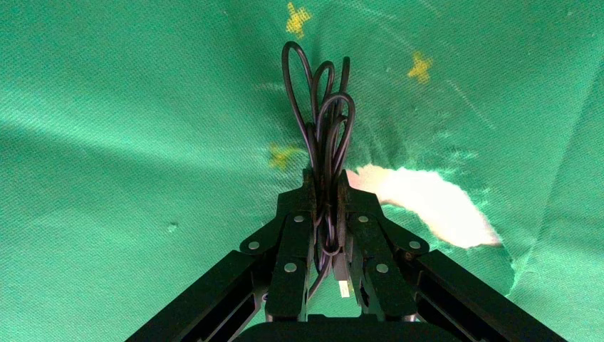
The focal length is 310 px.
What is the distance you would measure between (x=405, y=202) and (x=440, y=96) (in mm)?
58

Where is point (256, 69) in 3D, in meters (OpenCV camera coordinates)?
(-0.023, -0.051, 0.149)

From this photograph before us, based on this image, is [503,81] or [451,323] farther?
[503,81]

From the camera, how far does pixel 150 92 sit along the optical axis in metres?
0.150

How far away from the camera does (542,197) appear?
6.79 inches

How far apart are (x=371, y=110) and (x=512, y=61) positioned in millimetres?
75

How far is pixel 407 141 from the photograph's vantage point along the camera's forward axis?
16.1cm

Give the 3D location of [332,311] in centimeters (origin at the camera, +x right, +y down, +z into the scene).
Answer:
(1.7, 8.0, 18.2)

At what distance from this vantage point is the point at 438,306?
89 mm

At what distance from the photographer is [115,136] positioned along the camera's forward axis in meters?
0.153

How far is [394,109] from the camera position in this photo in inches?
6.17

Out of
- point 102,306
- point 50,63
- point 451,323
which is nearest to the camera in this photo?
point 451,323

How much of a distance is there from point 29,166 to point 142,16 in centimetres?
9.5

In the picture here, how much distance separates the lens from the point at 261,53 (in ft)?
0.485

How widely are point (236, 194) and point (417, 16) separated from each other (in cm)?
12.6

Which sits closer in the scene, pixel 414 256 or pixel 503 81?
pixel 414 256

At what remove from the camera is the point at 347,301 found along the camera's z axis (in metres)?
0.180

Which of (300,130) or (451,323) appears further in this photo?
(300,130)

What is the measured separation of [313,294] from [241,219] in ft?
0.191

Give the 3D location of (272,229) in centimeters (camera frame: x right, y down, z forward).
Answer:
(-1.1, 1.9, 11.0)

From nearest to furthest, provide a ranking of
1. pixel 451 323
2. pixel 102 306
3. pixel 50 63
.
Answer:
1. pixel 451 323
2. pixel 50 63
3. pixel 102 306

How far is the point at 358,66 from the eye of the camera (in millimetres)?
151
